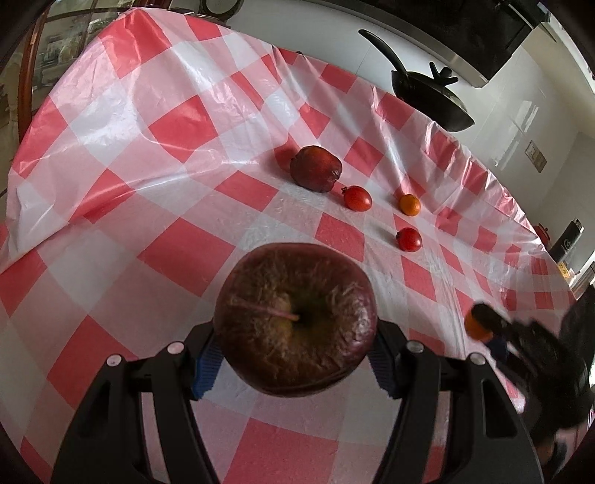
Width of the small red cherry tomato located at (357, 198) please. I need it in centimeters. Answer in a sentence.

The physical width of the small red cherry tomato located at (357, 198) comes out to 4 centimeters.

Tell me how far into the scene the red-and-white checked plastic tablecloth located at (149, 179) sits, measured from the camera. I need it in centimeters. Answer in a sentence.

In camera coordinates, the red-and-white checked plastic tablecloth located at (149, 179) has a depth of 17 centimeters.

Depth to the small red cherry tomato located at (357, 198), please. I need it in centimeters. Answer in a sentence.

The small red cherry tomato located at (357, 198) sits 29 centimeters from the camera.

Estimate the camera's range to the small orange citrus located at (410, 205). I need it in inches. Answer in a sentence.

The small orange citrus located at (410, 205) appears at a camera distance of 15 inches.

